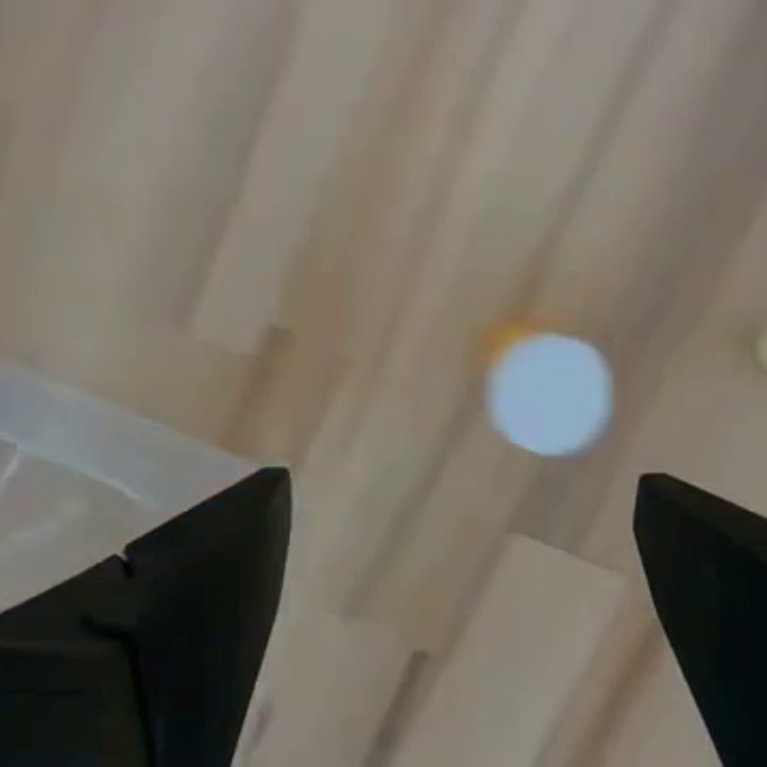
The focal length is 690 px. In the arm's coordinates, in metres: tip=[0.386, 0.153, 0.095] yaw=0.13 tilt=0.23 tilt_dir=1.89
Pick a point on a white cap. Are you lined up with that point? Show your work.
White cap: at (548, 390)
Where the gripper would land: (464, 413)
Gap right in the picture ≈ 0.016 m
Gap up in the picture ≈ 0.015 m
Picture right, in the arm's axes = (cos(yaw), sin(yaw)) = (cos(0.13), sin(0.13)) = (0.992, 0.130)
Picture up, in the arm's axes = (-sin(yaw), cos(yaw)) = (-0.130, 0.992)
Move = gap right × picture right + gap up × picture up = 0.016 × (0.992, 0.130) + 0.015 × (-0.130, 0.992) = (0.014, 0.017) m
Goal = tip + move = (0.386, 0.153) + (0.014, 0.017) = (0.400, 0.170) m
Length of the move = √(0.014² + 0.017²) = 0.022 m
Lined up (within 0.02 m)? 0.022 ≥ 0.02, so no
